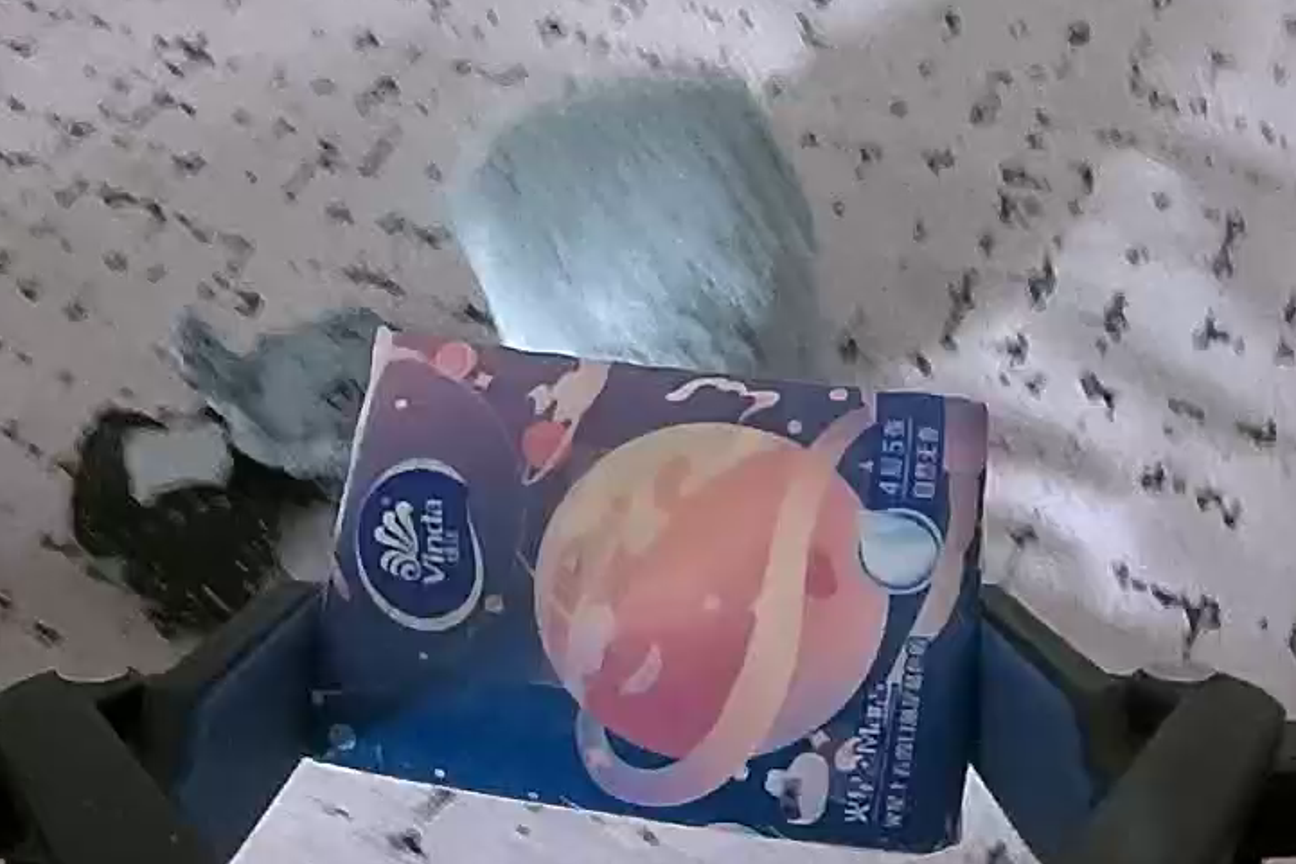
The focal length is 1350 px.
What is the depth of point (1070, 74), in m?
0.356
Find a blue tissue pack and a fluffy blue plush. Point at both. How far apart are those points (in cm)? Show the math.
Blue tissue pack: at (615, 588), depth ≈ 12.9 cm
Fluffy blue plush: at (635, 223), depth ≈ 25.9 cm
Difference in the image plane ≈ 4.1 cm
Depth difference = 25.9 - 12.9 = 13.0 cm
Total distance = sqrt(difference in the image plane^2 + depth difference^2) = sqrt(4.1^2 + 13.0^2) = 13.6 cm
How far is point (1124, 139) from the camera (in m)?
0.335
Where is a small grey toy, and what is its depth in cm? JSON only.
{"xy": [286, 392], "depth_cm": 30.9}
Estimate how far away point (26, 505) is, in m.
0.326
